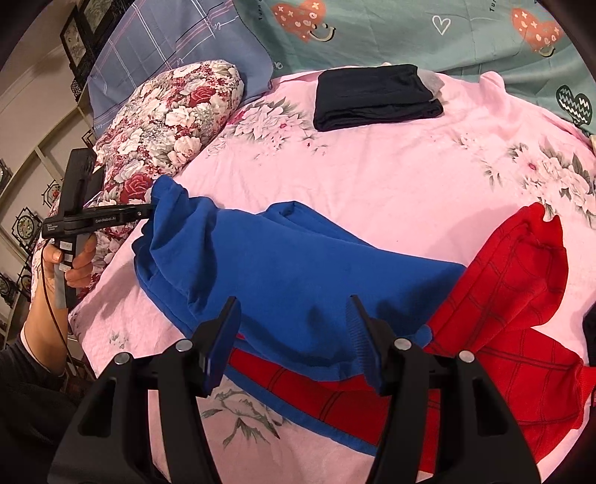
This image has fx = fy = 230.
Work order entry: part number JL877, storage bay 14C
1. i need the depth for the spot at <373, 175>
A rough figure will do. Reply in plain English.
I'd say 0.28 metres.
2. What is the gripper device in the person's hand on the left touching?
The blue fabric
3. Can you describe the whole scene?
A bed with a pink floral sheet has blue fabric and red checked fabric spread across it, with a folded dark item further back. Pillows and a green cloth with heart designs are at the far side. A person's hand on the left holds a black gripper device, and black gripper jaws show in the foreground.
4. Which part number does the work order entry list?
The part number listed is JL877.
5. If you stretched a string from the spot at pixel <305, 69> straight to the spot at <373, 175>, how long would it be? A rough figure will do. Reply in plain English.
Just about 0.49 metres.
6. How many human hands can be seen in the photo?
One human hand can be seen.
